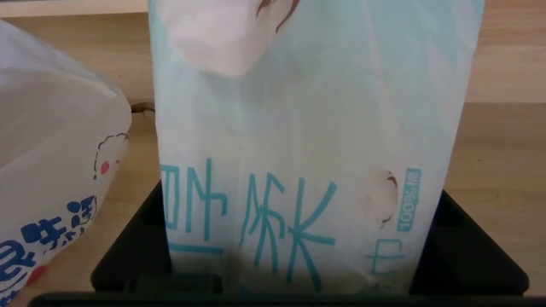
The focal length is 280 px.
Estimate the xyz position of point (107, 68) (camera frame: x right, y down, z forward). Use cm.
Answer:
(-25.8, -13.6, 43.8)

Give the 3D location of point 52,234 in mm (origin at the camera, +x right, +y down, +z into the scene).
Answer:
(-131, 48, 167)

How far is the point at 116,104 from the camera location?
22.1 cm

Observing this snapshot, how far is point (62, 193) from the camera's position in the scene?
0.177 m

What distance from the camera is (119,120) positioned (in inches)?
8.91

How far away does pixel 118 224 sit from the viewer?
9.84 inches

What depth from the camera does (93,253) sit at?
23.3 cm

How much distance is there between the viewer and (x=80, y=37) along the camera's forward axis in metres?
0.405

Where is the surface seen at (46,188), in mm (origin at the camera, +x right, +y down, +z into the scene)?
(-134, 20, 166)

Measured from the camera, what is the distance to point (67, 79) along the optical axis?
0.203 metres

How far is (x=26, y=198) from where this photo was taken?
154 millimetres

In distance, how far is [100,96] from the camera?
0.212 meters

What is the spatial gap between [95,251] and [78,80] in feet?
0.456
